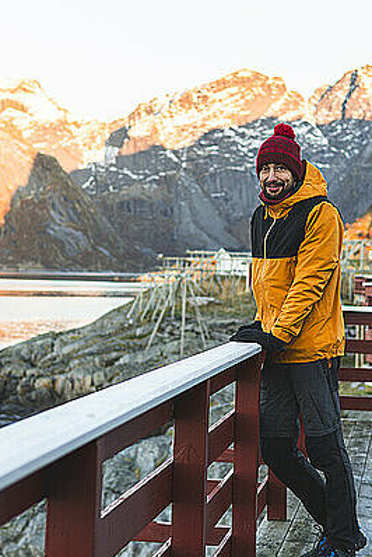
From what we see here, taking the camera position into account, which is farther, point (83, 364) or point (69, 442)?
point (83, 364)

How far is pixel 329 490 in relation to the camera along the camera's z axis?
130 inches

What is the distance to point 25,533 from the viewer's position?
11582mm

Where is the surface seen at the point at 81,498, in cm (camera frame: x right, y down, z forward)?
(-16, 34, 133)

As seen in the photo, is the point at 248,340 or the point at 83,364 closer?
the point at 248,340

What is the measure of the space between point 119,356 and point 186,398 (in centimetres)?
2952

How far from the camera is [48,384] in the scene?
108 ft

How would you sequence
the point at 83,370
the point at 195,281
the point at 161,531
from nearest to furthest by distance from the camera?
the point at 161,531 → the point at 83,370 → the point at 195,281

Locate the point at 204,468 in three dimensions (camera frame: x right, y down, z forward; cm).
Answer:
(5, 49, 217)

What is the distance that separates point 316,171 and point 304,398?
893 mm

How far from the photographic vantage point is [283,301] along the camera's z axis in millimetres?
3170

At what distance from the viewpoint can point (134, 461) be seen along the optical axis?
40.7 feet

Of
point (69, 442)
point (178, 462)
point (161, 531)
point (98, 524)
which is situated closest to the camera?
point (69, 442)

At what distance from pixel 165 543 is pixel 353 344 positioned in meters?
5.04

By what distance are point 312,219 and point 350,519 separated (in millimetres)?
1214

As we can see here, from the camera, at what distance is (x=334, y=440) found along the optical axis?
3229mm

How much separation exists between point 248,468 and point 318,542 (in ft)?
1.92

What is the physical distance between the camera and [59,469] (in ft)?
4.33

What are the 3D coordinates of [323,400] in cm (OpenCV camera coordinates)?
(52, 47, 318)

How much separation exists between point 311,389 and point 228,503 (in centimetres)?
52

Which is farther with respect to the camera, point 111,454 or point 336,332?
point 336,332

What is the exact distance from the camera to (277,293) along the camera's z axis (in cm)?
320

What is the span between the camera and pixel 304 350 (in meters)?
3.16
